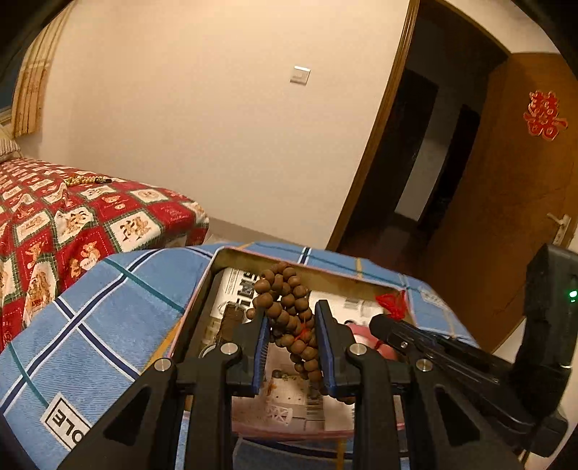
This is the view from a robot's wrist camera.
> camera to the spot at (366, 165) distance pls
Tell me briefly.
110.9 centimetres from the camera.
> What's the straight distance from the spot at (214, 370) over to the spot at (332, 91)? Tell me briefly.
Somewhere around 123.4 centimetres.
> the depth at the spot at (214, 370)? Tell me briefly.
Roughly 6.2 centimetres.
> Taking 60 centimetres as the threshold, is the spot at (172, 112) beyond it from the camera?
Yes.
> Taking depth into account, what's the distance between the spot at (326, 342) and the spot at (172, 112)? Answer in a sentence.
I get 145.6 centimetres.
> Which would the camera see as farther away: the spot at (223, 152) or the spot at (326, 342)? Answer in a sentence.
It's the spot at (223, 152).
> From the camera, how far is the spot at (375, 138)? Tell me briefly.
About 101.9 centimetres from the camera.
